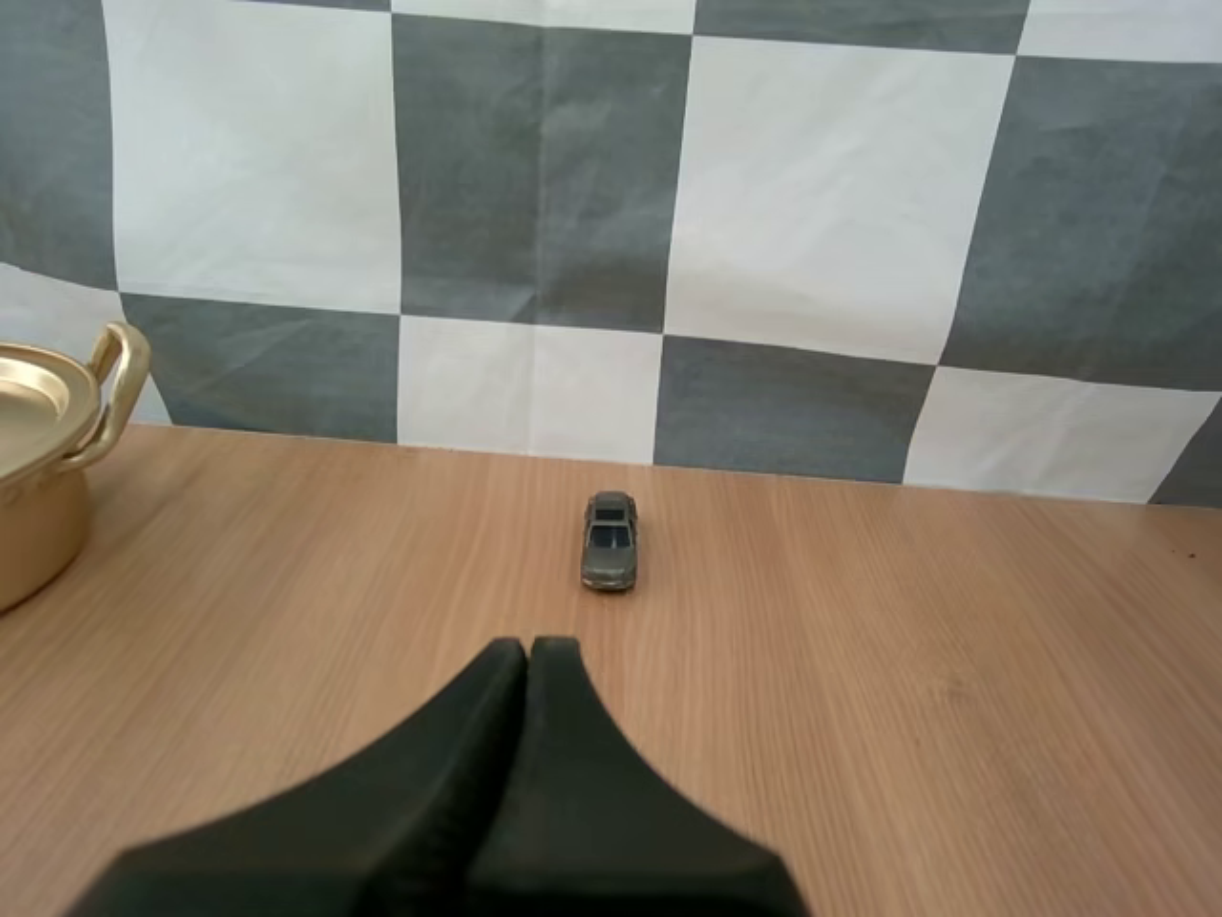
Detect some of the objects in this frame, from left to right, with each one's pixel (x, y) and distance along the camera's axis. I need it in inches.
- gold metal pot: [60, 415]; 12.8 in
- gray toy car: [610, 553]; 13.8 in

